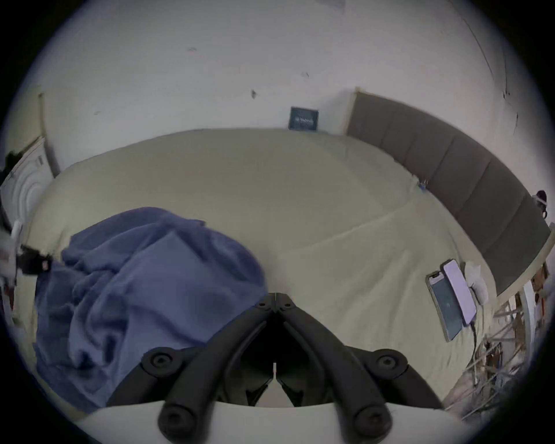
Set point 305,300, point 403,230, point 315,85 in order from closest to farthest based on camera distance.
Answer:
point 305,300 < point 403,230 < point 315,85

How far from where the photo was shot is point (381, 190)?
35.7cm

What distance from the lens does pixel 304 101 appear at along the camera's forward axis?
0.771m

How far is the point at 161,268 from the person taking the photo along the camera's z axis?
0.156 metres

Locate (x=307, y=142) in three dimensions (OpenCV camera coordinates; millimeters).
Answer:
(111, -294, 551)

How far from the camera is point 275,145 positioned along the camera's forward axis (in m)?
0.493

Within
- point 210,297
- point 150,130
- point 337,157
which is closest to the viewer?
point 210,297

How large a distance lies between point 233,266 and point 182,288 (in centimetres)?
6.3

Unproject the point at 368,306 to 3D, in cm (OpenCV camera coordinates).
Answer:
(12.0, 11.1, 17.8)

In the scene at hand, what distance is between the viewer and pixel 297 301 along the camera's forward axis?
18.2 centimetres

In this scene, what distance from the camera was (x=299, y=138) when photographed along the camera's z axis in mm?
576

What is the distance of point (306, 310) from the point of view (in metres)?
0.175

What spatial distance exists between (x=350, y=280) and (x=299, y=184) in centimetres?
21.8

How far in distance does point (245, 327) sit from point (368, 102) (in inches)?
37.32

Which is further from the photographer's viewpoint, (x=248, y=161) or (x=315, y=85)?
(x=315, y=85)

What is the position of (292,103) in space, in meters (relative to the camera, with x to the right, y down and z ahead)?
(0.086, -0.668, 0.770)

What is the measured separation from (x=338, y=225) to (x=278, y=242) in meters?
0.111

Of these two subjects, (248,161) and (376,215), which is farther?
(248,161)

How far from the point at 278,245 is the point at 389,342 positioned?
21.0 cm

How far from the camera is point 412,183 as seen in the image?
1.288 feet

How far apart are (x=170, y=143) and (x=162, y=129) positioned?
1.087 feet

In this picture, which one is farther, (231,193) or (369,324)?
(231,193)

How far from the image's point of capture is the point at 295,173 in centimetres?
37.1
